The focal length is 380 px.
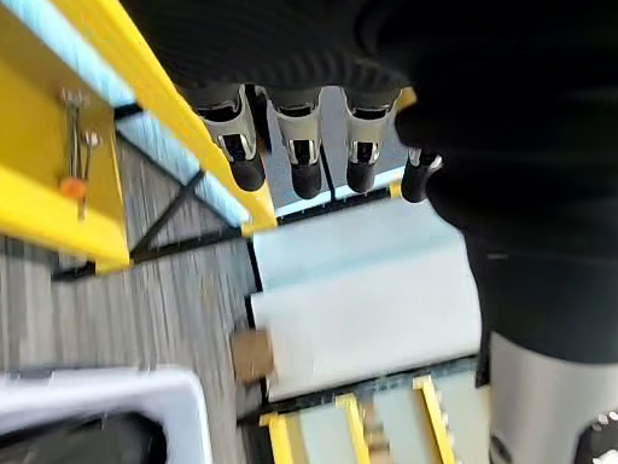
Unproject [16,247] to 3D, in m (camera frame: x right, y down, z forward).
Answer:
(-0.646, 0.037, 0.863)

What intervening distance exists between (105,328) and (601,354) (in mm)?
1193

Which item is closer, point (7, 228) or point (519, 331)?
point (519, 331)

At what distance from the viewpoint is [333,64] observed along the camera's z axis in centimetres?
7.9

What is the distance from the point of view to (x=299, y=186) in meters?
0.195

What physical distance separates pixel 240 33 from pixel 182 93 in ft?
0.136

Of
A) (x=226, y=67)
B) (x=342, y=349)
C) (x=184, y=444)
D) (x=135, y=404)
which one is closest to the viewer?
(x=226, y=67)

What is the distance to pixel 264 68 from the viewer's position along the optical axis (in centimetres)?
8.4

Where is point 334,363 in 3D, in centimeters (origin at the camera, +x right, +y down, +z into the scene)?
(14.2, 70.5, 195.0)

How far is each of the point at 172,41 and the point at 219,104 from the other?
4.4cm

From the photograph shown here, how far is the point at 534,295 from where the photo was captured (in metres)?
0.061

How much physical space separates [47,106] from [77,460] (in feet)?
2.356

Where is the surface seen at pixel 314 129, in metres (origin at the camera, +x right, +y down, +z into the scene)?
(0.003, -0.041, 0.158)

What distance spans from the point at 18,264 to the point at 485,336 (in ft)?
3.385

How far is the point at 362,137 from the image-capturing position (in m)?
0.157

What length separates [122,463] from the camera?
43.2 cm

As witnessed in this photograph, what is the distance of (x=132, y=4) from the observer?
3.01 inches

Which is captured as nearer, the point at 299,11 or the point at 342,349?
the point at 299,11

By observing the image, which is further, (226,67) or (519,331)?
(226,67)

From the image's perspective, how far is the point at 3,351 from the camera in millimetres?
744

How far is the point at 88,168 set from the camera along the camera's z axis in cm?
88.3

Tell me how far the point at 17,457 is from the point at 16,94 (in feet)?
2.213

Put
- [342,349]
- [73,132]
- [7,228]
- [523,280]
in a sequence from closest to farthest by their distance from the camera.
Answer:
1. [523,280]
2. [7,228]
3. [73,132]
4. [342,349]
